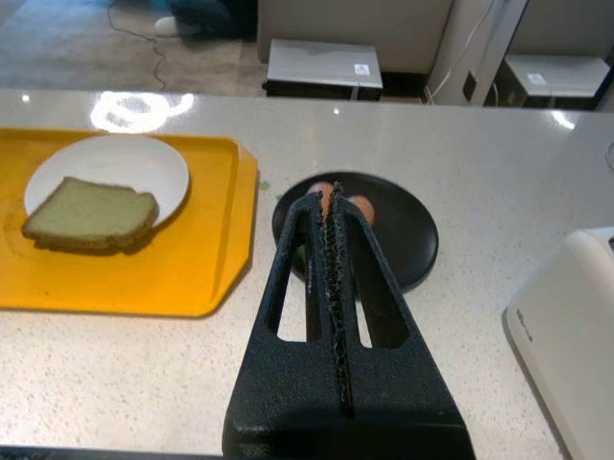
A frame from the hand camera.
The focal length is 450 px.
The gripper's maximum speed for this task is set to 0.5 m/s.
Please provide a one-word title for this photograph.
Breakfast

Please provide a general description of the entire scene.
A black gripper extends over a pale speckled counter towards a dark round plate holding rounded, reddish-brown items. To the left, a slice of bread rests on a white plate on a yellow-orange tray, and a white appliance is partly visible at the right edge. Beyond the counter, the floor and some grey box-like objects can be seen.

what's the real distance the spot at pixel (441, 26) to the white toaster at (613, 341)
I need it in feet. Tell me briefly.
They're about 6.9 feet apart.

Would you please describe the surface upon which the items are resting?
The items rest on a light-coloured, speckled, glossy countertop.

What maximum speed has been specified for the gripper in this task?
The specified maximum speed for the gripper is 0.5 m/s.

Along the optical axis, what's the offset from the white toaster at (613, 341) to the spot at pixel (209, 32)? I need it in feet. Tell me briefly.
The spot at pixel (209, 32) is farther by 7.3 feet.

